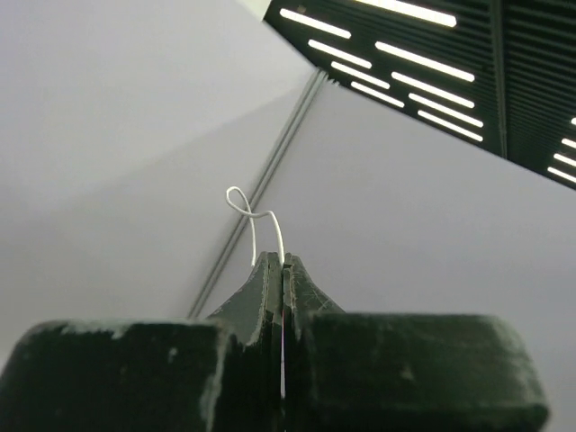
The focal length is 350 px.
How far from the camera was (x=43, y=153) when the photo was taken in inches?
24.36

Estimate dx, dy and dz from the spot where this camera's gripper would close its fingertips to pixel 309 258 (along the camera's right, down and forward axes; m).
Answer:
(0.060, 0.097, 0.851)

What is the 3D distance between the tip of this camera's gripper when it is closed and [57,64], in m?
0.62

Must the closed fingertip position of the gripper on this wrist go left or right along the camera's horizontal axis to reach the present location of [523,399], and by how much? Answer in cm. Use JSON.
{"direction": "right", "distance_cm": 2.3}

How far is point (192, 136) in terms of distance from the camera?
838 mm

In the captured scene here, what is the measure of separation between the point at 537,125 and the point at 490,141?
0.79 m

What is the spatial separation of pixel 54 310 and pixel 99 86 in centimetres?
51.6

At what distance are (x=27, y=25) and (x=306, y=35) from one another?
11.230ft

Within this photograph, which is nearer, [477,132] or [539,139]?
[539,139]

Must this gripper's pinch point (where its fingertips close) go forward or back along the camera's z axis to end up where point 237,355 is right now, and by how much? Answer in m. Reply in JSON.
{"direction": "back", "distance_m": 0.108}

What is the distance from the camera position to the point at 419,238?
0.85m

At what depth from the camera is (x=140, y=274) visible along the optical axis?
94.8cm

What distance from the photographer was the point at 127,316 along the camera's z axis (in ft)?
3.26

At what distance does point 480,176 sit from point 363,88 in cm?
347.7

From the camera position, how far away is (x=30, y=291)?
28.78 inches

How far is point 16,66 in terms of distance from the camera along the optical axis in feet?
1.74

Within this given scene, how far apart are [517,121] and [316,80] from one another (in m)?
2.77

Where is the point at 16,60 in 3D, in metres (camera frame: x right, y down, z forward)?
(-0.412, -0.238, 0.529)

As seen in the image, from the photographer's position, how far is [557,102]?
8.189ft

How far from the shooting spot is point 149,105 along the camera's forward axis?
2.361ft

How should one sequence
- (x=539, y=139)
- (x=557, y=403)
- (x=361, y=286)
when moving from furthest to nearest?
(x=539, y=139) > (x=361, y=286) > (x=557, y=403)

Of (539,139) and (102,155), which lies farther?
(539,139)

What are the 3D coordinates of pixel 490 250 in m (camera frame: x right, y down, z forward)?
(0.439, 0.071, 0.766)

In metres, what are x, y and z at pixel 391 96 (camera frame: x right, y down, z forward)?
(1.124, -1.334, 3.875)

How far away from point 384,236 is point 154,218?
22.81 inches

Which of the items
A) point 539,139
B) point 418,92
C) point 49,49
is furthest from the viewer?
point 418,92

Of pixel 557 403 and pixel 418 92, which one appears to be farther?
pixel 418 92
